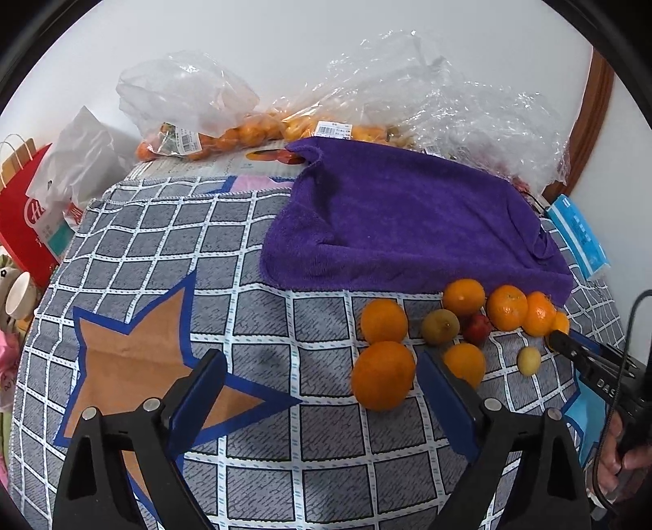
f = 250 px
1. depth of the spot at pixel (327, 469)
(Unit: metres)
The depth is 0.109 m.
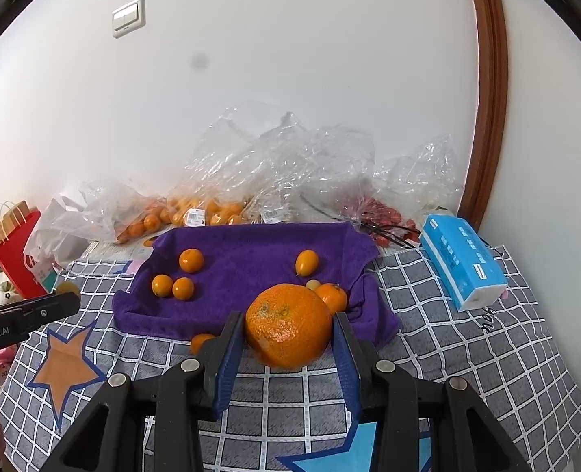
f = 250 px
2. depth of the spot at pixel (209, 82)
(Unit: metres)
The depth is 0.423 m.
